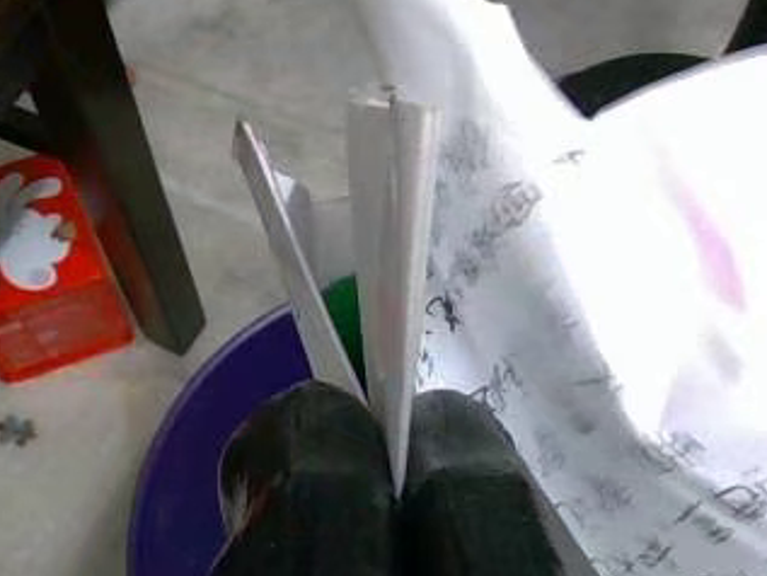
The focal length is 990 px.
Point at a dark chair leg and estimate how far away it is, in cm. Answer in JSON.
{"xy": [88, 112], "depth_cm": 51.9}
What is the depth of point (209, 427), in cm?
49.1
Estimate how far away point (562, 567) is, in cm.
6.8
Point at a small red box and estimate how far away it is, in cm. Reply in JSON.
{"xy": [35, 294], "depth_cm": 71.6}
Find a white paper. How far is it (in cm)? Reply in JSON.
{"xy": [695, 289], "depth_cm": 11.6}
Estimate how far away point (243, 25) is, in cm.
91.5
